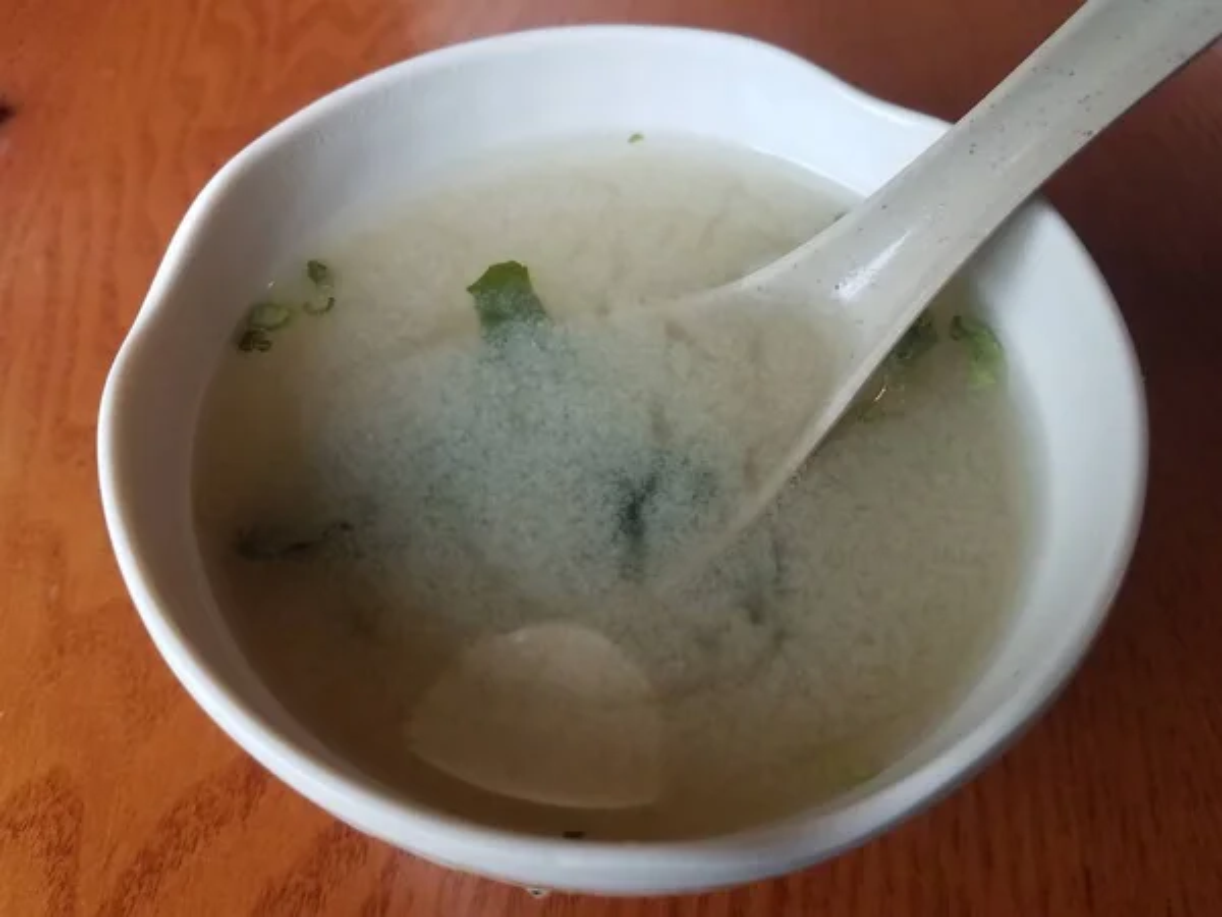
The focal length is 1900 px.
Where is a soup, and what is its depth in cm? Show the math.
Position in the image: (581, 479)
Opposite edges: (202, 418), (1015, 583)
Apparent size = sqrt((1015 - 202)^2 + (583 - 418)^2) = 830 px
True size: about 9.8 cm
Depth = focal length * true size / apparent size = 1900 * 9.8 / 830 = 22.4 cm
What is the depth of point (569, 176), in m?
0.258
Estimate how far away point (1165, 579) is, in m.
0.219
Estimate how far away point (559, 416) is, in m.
0.233
